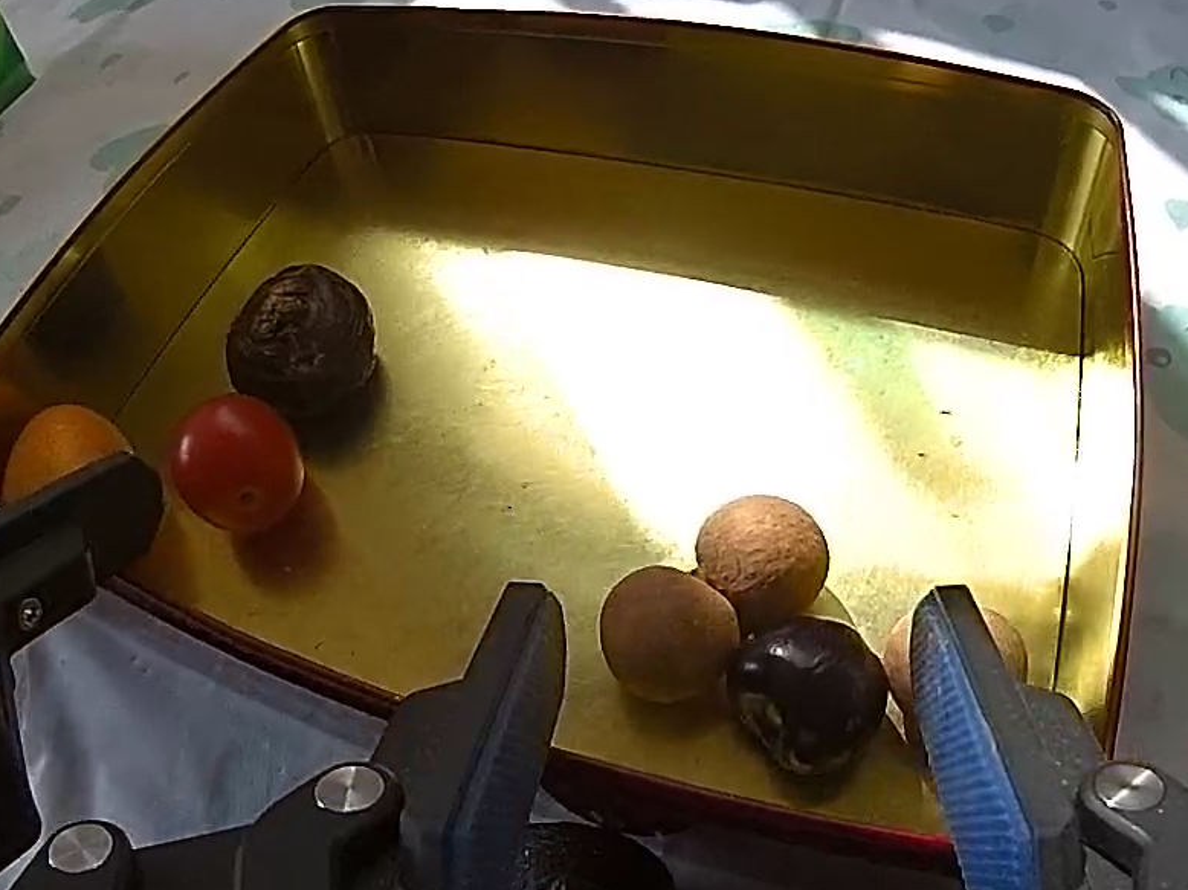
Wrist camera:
What's the dark small fruit at x=803, y=684's width? 1.0 inches
Could you figure out which of the dark small fruit at x=803, y=684 and the small red fruit at x=235, y=458 is farther away? The small red fruit
